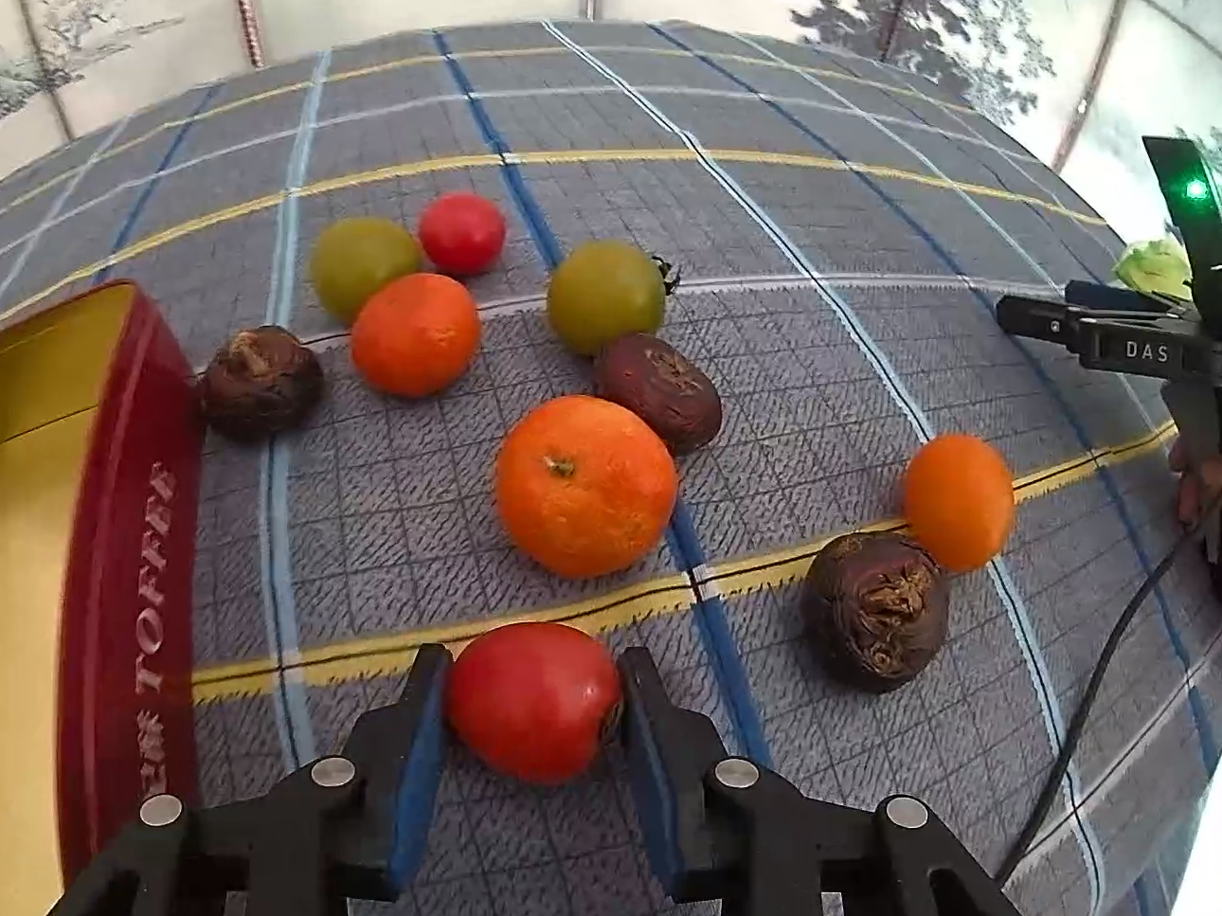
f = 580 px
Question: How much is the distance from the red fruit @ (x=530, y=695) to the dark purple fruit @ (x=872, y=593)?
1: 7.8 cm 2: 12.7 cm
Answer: 1

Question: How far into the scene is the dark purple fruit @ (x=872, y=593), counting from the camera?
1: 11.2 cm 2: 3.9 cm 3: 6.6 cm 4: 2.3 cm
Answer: 1

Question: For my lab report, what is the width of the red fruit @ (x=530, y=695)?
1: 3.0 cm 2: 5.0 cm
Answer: 1

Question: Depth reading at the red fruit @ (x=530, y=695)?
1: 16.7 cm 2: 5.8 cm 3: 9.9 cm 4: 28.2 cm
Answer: 3

